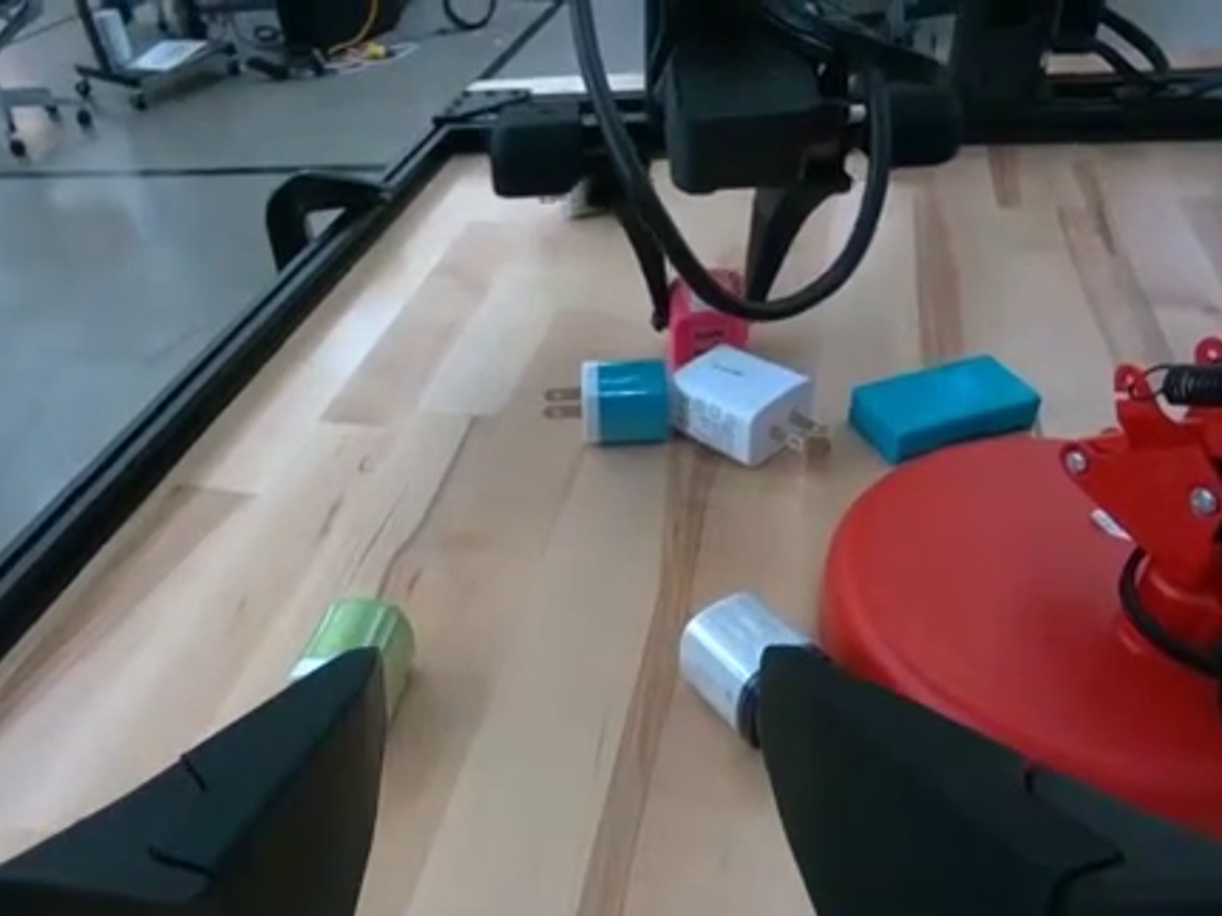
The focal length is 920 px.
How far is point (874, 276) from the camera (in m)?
0.468
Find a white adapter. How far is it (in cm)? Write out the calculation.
Position in the image: (744, 395)
Opposite edges: (676, 380), (823, 439)
Apparent size = √((823 − 676)² + (439 − 380)²) = 158 px
Actual size ≈ 6.6 cm
Depth = focal length × actual size ÷ apparent size = 920 × 6.6 ÷ 158 = 38.4 cm
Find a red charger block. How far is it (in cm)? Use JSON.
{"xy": [704, 336], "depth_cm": 40.5}
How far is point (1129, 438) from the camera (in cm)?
23.1
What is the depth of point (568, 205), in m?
0.566
